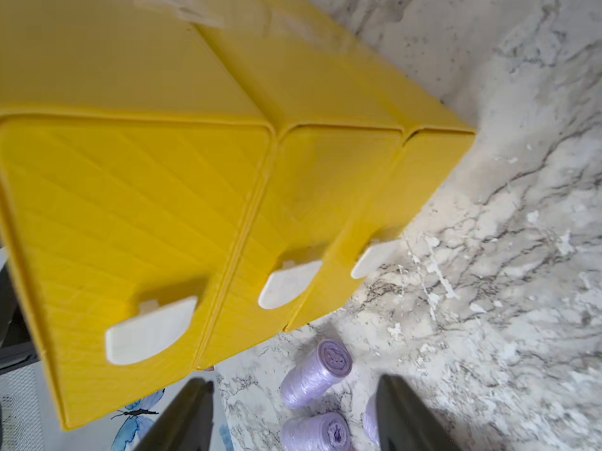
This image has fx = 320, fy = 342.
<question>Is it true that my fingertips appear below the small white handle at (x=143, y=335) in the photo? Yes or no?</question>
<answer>Yes</answer>
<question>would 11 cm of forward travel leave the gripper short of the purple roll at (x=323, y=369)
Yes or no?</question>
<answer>Yes</answer>
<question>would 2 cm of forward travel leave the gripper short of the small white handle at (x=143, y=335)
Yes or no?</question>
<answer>Yes</answer>
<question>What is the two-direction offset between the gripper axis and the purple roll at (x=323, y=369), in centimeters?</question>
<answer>3.3 cm right and 16.3 cm down</answer>
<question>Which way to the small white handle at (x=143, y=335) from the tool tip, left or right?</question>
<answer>Left</answer>
